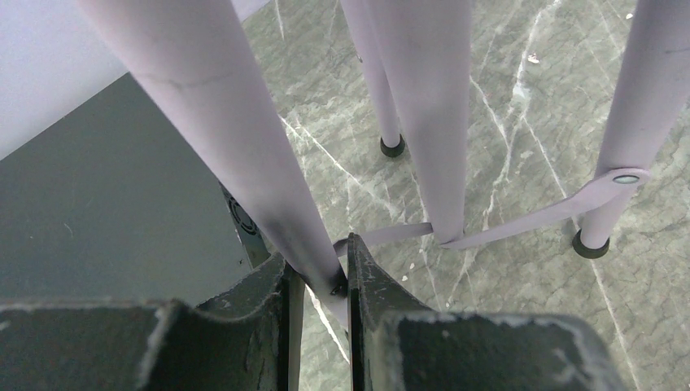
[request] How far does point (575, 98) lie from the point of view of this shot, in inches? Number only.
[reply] 10.6
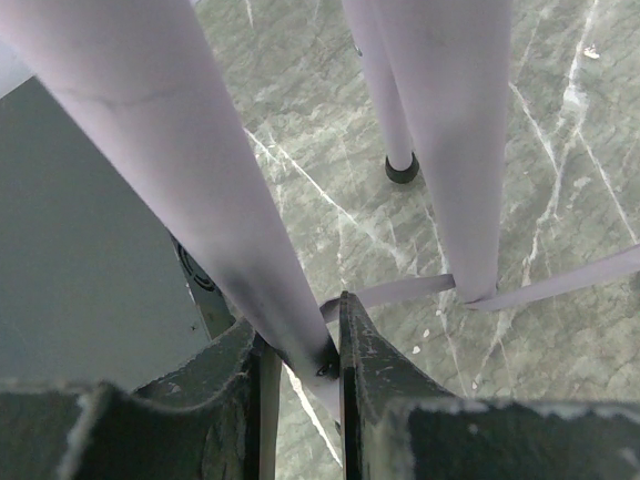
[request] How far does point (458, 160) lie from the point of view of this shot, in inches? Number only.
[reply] 3.7
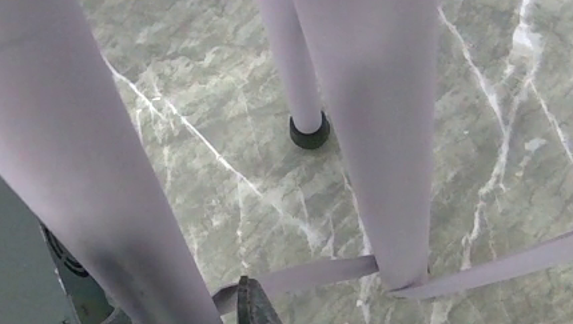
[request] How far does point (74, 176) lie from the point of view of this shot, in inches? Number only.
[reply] 2.4
